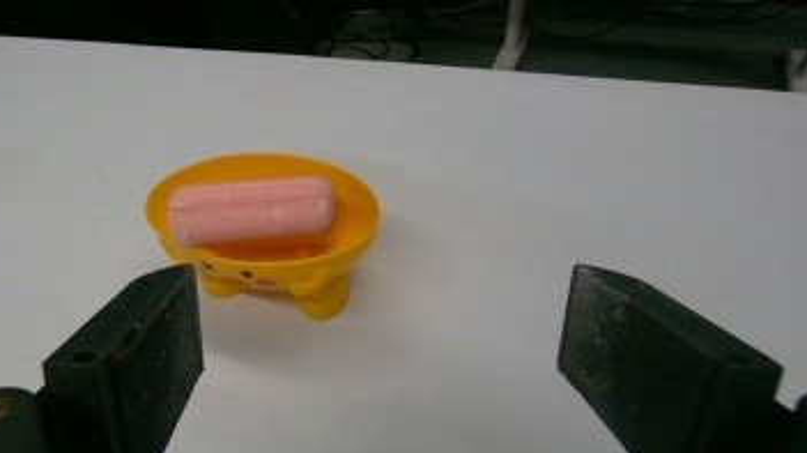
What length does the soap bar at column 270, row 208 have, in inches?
Estimated 3 in.

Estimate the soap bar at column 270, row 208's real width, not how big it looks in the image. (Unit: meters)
I'd put it at 0.03 m.

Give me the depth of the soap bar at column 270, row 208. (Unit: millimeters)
Looks like 223 mm.

